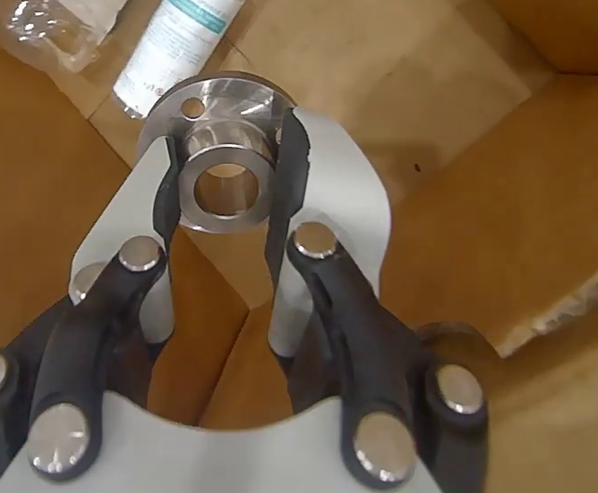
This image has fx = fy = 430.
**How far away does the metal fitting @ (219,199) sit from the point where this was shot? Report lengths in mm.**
128 millimeters

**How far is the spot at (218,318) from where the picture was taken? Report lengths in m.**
0.265 meters

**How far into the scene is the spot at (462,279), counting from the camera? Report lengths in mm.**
150 millimeters

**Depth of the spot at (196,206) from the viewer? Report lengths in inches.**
4.8 inches

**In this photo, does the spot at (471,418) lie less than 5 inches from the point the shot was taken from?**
Yep

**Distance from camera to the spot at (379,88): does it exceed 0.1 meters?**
Yep

